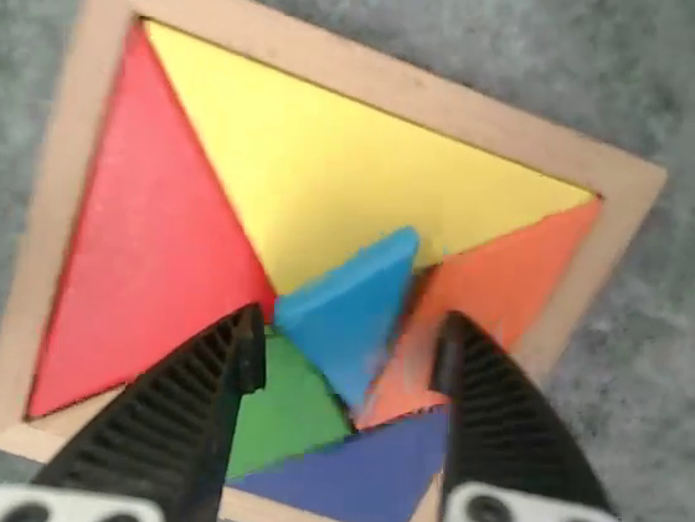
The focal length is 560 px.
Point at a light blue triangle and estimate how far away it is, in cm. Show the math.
Position in the image: (348, 311)
Edge pixels: (310, 363), (412, 268)
Size in pixels = √((412 − 310)² + (363 − 268)²) = 139 px
Real size ≈ 3.3 cm
Distance from the camera = focal length × real size ÷ size in pixels = 560 × 3.3 ÷ 139 = 13.3 cm
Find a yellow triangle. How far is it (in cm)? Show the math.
Position in the image: (329, 160)
Edge pixels: (302, 284), (371, 108)
Size in pixels = √((371 − 302)² + (284 − 108)²) = 189 px
Real size ≈ 4.1 cm
Distance from the camera = focal length × real size ÷ size in pixels = 560 × 4.1 ÷ 189 = 12.1 cm
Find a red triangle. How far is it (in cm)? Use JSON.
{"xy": [144, 249], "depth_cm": 12.4}
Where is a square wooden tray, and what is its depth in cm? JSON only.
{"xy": [57, 174], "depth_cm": 11.8}
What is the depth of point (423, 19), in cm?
11.2
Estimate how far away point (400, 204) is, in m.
0.12
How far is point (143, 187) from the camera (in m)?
0.12
